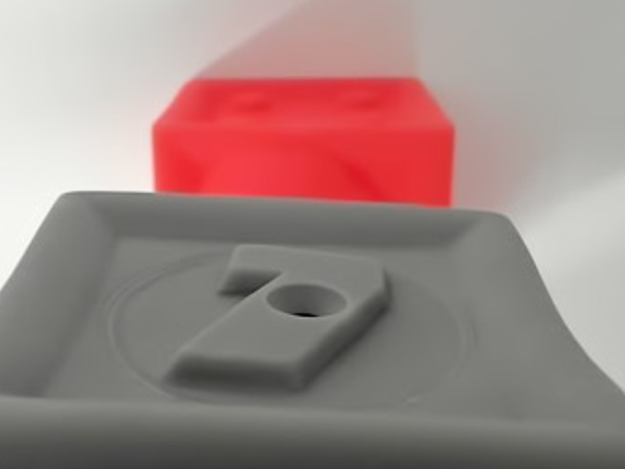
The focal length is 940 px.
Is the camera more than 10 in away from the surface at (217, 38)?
No
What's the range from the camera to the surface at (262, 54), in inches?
8.4
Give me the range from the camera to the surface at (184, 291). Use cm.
9.5
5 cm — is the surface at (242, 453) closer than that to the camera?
No
